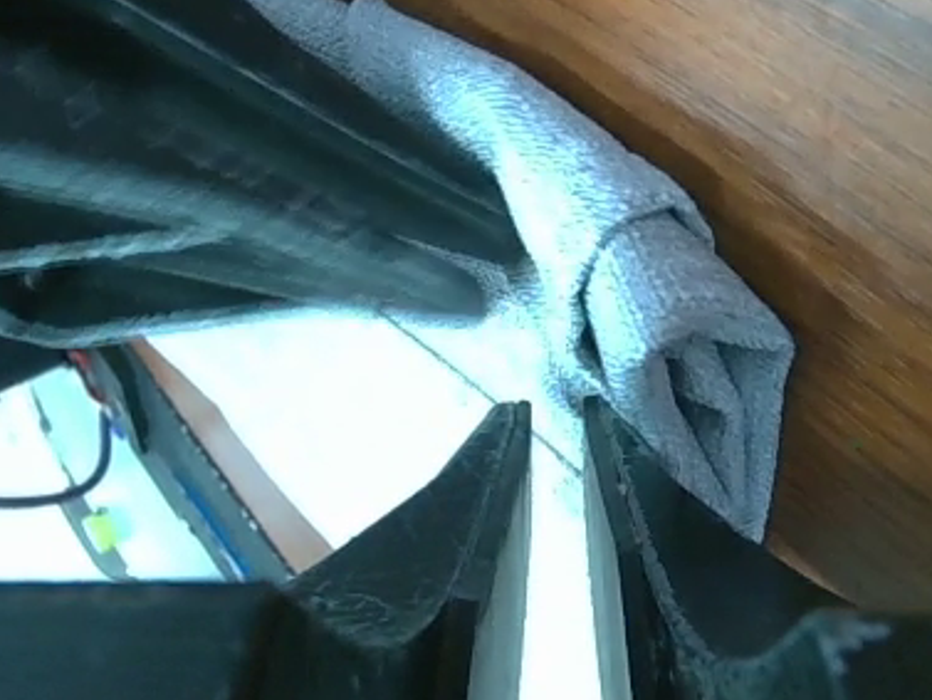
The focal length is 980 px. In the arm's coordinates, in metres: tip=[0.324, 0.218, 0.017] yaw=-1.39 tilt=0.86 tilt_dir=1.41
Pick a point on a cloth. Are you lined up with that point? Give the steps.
Cloth: pixel (653, 327)
Where the gripper would land if it went straight down: (564, 417)
Error right in the image ≈ 0.024 m
Error up in the image ≈ 0.034 m
Image right, in the arm's axes = (cos(yaw), sin(yaw)) = (cos(-1.39), sin(-1.39)) = (0.180, -0.984)
Image up, in the arm's axes = (-sin(yaw), cos(yaw)) = (0.984, 0.180)
Move = error right × image right + error up × image up = 0.024 × (0.180, -0.984) + 0.034 × (0.984, 0.180) = (0.038, -0.017) m
Goal = tip + move = (0.324, 0.218) + (0.038, -0.017) = (0.362, 0.201) m
Length of the move = √(0.038² + (-0.017)²) = 0.042 m
Lined up (within 0.02 m)? 0.042 ≥ 0.02, so no
